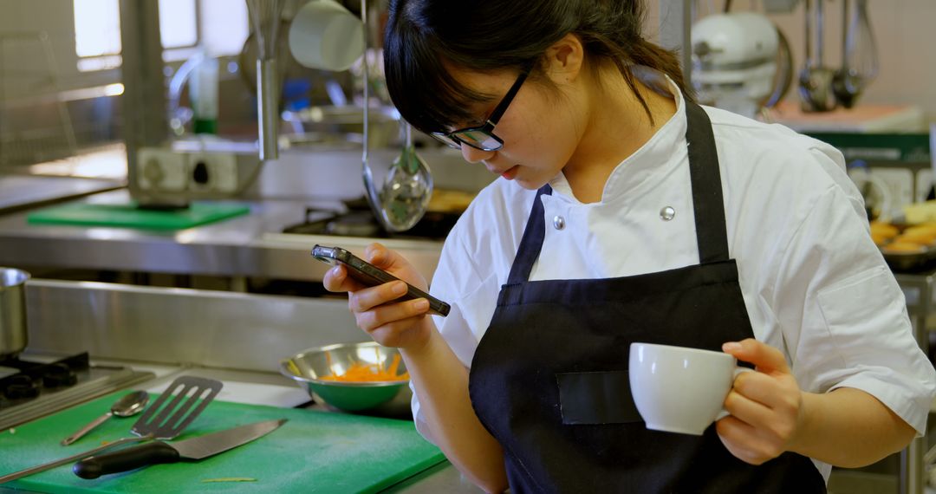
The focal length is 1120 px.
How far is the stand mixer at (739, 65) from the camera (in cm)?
281.4
